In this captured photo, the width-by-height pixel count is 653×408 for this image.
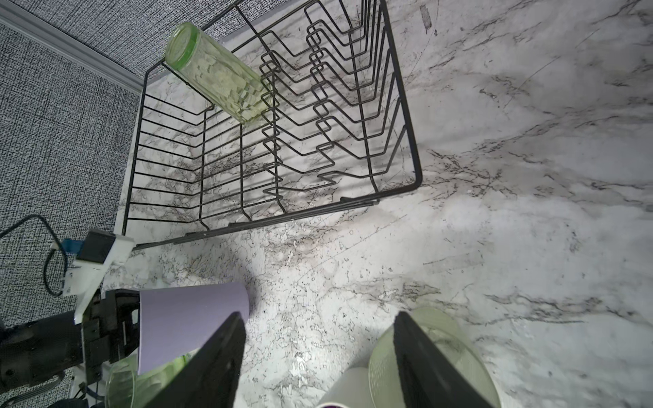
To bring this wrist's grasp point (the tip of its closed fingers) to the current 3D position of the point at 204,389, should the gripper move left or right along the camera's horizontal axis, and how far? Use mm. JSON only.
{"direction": "left", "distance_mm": 30}

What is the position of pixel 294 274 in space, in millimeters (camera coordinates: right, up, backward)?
(-33, -110, -342)

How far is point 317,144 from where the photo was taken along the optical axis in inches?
14.41

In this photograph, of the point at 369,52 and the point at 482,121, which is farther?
the point at 369,52

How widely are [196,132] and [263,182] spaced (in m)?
0.258

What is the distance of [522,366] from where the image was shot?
0.211m

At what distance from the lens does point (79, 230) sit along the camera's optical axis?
2.083 ft

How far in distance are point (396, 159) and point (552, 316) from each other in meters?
0.208

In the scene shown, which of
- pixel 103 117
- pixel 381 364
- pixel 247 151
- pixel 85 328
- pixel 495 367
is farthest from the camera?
pixel 103 117

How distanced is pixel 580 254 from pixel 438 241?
0.374ft

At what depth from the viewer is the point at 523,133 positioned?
243mm

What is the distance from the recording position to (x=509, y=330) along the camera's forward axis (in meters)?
0.219

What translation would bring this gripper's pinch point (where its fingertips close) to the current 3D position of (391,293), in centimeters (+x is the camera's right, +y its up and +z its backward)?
(9.2, -6.0, -18.0)

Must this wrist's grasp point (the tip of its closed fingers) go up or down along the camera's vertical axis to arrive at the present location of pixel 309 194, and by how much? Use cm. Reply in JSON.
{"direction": "up", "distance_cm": 5.3}

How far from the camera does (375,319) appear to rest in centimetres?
27.7

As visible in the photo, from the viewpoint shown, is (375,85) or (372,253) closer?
(372,253)

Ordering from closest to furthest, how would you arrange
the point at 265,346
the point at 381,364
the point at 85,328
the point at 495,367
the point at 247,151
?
the point at 381,364
the point at 495,367
the point at 85,328
the point at 265,346
the point at 247,151

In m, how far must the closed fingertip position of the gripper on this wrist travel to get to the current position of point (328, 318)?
0.235

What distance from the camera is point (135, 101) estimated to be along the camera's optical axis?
2.560 feet

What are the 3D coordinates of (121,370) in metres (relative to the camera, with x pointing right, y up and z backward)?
(-0.318, -0.267, -0.372)

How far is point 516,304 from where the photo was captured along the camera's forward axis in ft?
0.724

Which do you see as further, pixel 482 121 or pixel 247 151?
pixel 247 151

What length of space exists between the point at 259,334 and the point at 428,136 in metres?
0.359

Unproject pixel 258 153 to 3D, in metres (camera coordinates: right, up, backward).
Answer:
(-0.109, 0.073, -0.426)

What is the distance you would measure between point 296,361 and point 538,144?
37.7 cm

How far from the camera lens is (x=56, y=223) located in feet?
1.961

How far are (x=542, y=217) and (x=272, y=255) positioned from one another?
13.16 inches
